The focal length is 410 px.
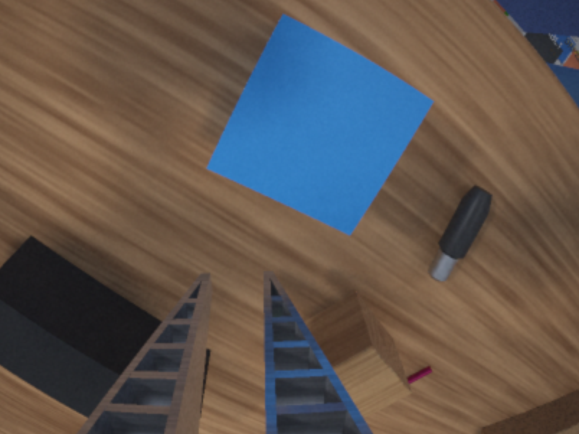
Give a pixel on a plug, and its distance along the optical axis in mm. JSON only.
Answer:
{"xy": [461, 232], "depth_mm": 153}

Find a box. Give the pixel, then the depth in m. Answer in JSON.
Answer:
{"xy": [566, 431], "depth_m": 0.203}

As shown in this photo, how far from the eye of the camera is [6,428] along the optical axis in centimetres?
21.8

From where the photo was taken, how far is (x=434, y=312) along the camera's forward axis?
184 millimetres

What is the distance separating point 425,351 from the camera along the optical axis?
0.194 metres

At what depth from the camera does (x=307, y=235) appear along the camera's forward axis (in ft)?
0.537

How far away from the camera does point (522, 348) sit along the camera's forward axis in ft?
0.655

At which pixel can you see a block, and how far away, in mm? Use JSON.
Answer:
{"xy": [360, 353], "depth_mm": 144}

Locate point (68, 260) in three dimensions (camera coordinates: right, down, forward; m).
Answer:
(-0.098, 0.018, 0.163)

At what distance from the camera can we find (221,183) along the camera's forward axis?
153 mm

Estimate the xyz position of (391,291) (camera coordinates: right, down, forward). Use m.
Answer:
(0.046, 0.033, 0.177)

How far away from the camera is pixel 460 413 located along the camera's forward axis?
0.722 ft

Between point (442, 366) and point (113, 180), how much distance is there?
187 millimetres

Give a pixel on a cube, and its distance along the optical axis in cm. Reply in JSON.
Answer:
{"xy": [319, 127], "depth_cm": 10.2}

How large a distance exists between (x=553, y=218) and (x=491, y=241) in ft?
0.116

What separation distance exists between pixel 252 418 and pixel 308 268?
0.104m

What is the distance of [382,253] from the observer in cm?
16.9
